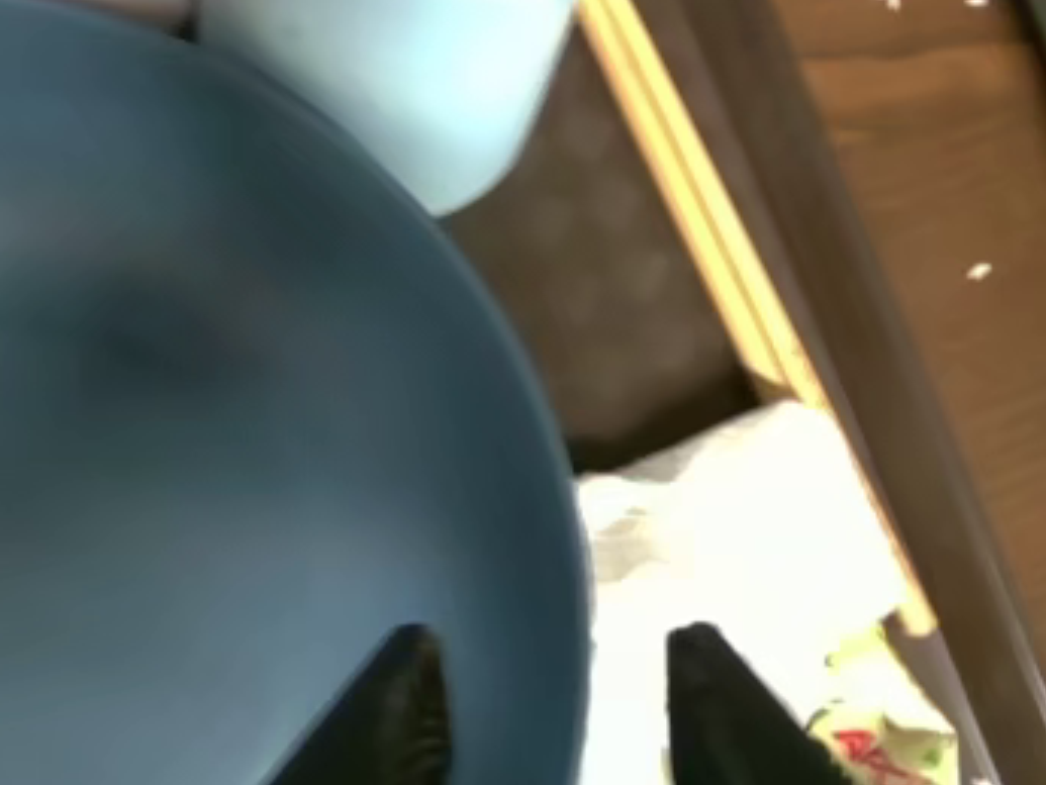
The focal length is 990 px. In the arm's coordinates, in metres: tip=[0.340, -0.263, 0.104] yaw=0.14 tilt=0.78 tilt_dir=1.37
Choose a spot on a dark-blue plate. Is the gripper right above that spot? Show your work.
Dark-blue plate: pixel (4, 386)
Going straight down, the gripper lands at: (377, 629)
Offset right in the image ≈ -0.072 m
Offset up in the image ≈ 0.043 m
Image right, in the arm's axes = (cos(yaw), sin(yaw)) = (cos(0.14), sin(0.14)) = (0.990, 0.140)
Image up, in the arm's axes = (-sin(yaw), cos(yaw)) = (-0.140, 0.990)
Move = offset right × image right + offset up × image up = -0.072 × (0.990, 0.140) + 0.043 × (-0.140, 0.990) = (-0.077, 0.032) m
Target = tip + move = (0.340, -0.263) + (-0.077, 0.032) = (0.263, -0.231) m
Distance to move = √((-0.077)² + 0.032²) = 0.083 m
Lined up (within 0.02 m)? 0.083 ≥ 0.02, so no
